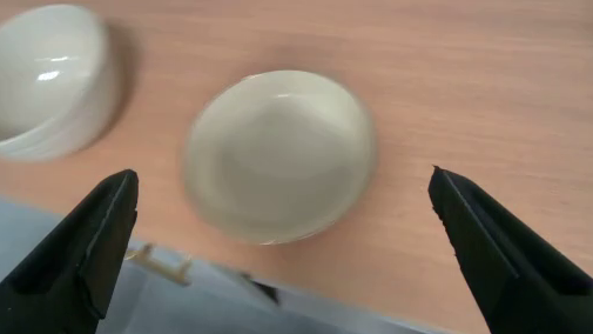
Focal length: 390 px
**Question:** Tell me the distance between the camera and the bowl at (281,154).
a) 174 mm
b) 563 mm
c) 313 mm
**Answer:** c) 313 mm

**Question:** For a two-finger grasp, how wide is the bowl at (281,154)?
a) 71 mm
b) 148 mm
c) 309 mm
**Answer:** b) 148 mm

